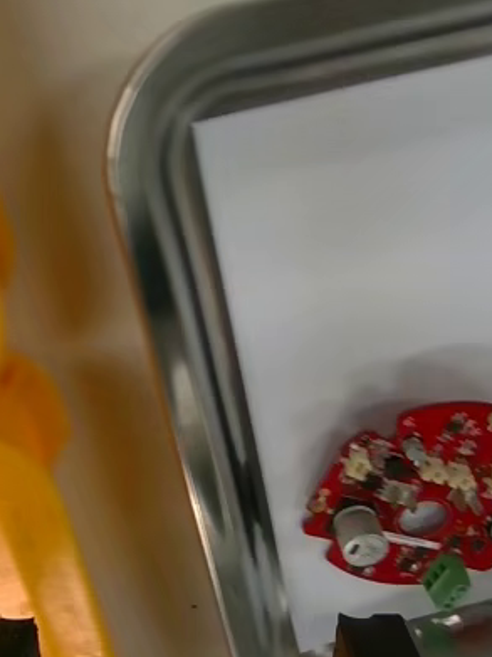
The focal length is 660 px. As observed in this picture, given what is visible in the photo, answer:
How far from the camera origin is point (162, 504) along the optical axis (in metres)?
0.241

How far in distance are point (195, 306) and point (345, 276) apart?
5.3 cm

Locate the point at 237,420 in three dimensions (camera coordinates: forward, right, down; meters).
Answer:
(0.227, -0.003, 0.032)

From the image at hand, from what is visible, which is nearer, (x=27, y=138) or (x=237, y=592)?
(x=27, y=138)

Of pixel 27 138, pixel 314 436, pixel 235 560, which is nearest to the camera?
pixel 27 138

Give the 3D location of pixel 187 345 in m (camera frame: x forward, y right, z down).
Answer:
(0.187, -0.017, 0.005)

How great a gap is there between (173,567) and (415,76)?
0.627 feet

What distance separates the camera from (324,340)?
8.89 inches

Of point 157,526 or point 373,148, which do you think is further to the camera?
point 157,526

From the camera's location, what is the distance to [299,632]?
0.270 m

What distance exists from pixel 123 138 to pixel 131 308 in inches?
2.50

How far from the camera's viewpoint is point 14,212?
0.194 metres

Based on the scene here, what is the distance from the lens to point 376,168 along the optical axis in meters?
0.209

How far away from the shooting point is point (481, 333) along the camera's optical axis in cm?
23.7

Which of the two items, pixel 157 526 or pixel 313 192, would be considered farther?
pixel 157 526

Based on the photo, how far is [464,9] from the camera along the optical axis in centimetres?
16.8

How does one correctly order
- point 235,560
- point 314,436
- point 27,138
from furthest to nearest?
point 314,436 > point 235,560 > point 27,138

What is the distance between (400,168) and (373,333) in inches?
2.16

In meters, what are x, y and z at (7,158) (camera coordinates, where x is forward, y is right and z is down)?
(0.188, -0.070, -0.050)

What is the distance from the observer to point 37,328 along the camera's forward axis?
20.8 centimetres

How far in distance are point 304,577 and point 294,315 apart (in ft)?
0.361

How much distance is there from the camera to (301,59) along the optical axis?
176 millimetres

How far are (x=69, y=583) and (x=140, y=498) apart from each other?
7.5cm
